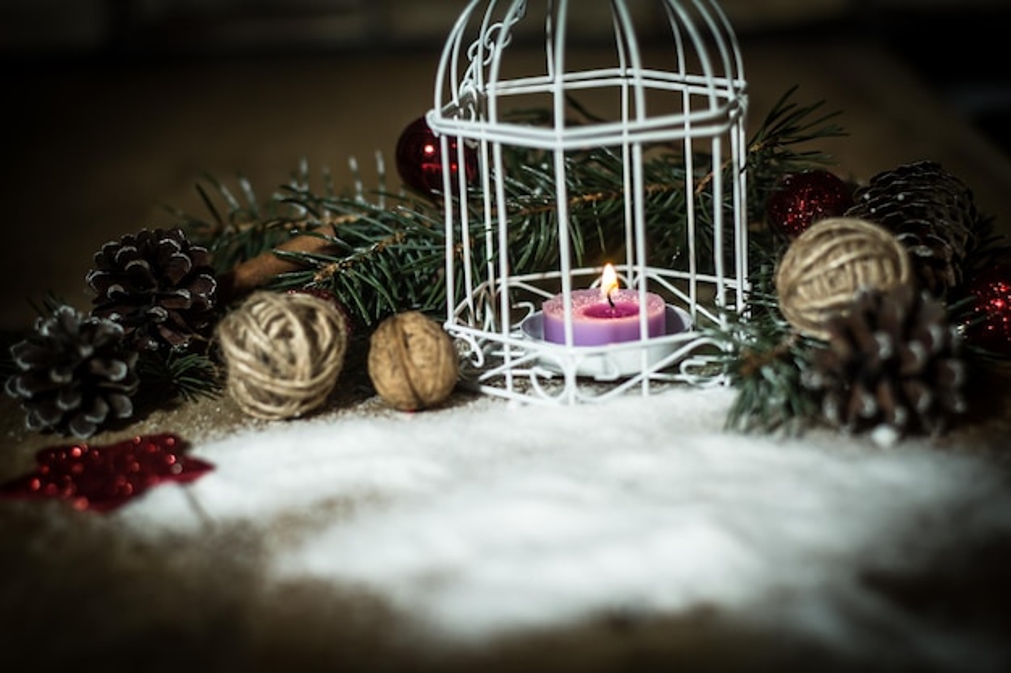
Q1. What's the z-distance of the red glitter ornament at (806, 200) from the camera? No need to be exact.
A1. 61 cm

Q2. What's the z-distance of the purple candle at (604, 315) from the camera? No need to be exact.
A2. 57 cm

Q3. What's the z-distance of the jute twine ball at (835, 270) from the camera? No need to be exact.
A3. 52 cm

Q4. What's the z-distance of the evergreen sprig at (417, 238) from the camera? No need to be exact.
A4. 62 cm

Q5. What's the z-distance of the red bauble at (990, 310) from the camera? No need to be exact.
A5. 58 cm

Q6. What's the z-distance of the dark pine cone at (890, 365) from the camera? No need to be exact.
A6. 50 cm

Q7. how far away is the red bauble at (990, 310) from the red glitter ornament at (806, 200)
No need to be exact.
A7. 7 cm

